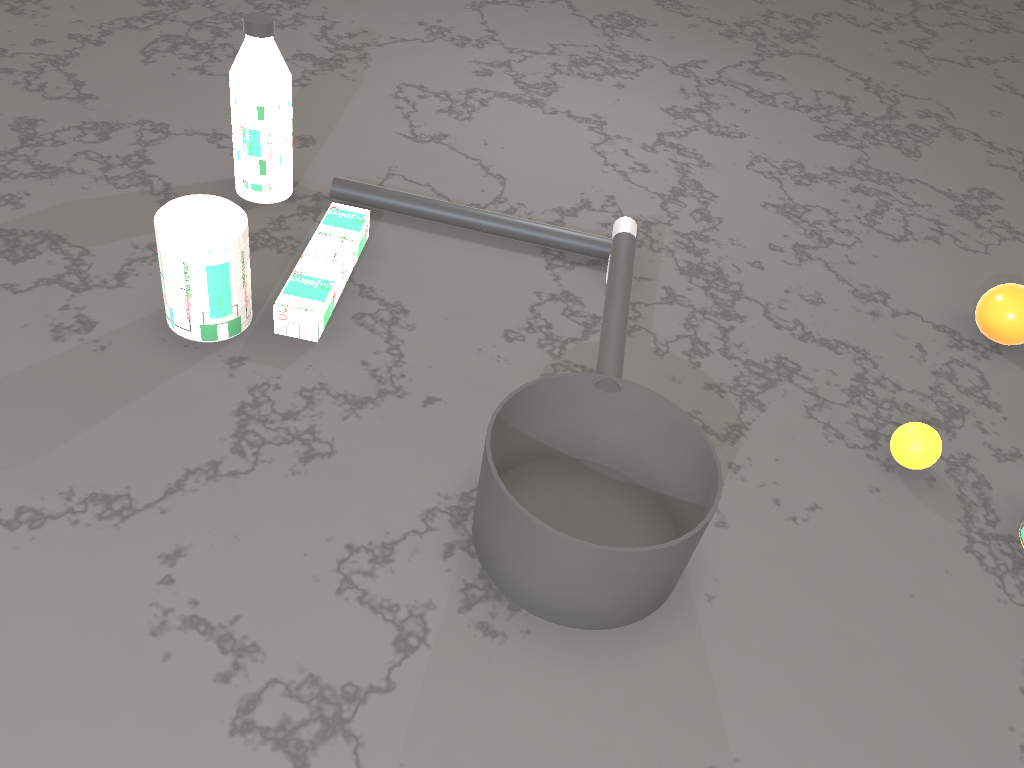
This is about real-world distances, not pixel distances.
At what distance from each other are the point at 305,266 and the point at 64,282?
218 mm

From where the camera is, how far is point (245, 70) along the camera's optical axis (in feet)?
2.860

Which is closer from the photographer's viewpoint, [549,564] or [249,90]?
[549,564]

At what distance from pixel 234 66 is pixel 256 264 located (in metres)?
0.195

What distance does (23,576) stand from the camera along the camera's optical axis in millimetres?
595

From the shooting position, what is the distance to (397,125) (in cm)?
114.1

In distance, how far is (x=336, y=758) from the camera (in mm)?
539

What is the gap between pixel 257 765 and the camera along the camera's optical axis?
20.82 inches

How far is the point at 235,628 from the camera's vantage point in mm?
591

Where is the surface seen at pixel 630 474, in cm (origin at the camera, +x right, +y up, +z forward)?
(9.8, -7.5, 74.1)

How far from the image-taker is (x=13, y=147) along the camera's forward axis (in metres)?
0.967

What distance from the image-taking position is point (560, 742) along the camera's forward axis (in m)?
0.569

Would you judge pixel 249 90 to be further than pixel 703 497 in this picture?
Yes

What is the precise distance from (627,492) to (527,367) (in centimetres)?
16.6

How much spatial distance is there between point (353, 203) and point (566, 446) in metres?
0.411

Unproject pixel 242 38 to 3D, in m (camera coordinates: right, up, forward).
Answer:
(-0.379, 0.486, 1.258)
